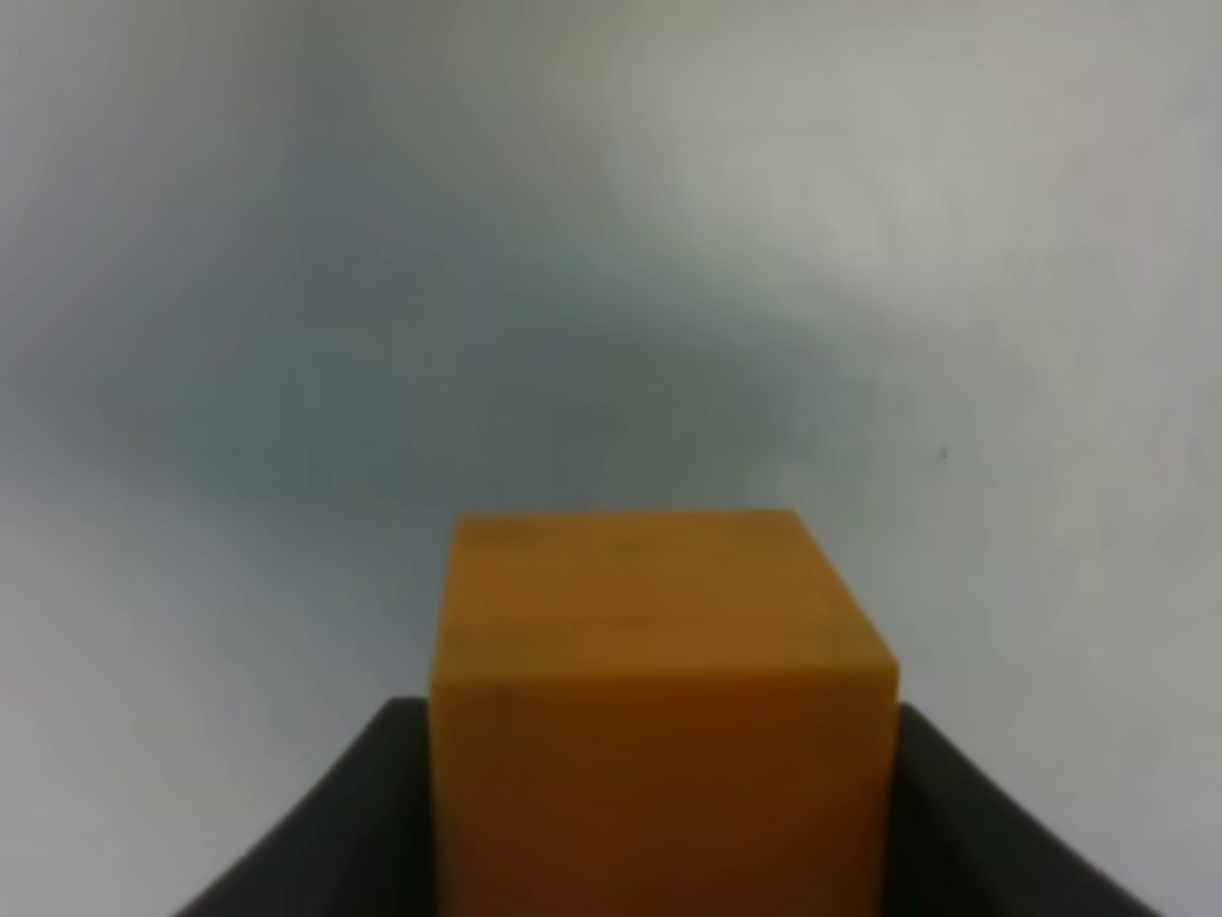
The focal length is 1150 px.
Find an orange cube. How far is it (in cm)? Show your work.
Position in the image: (663, 698)
Edge pixels: (430, 714), (896, 714)
Span in the image = 896 - 430 = 466 px
True span ≈ 4.1 cm
Depth = focal length · true span / span in the image = 1150 · 4.1 / 466 = 10.1 cm
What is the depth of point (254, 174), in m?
0.171
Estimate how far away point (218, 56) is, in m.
0.165
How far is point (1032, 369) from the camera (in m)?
0.183
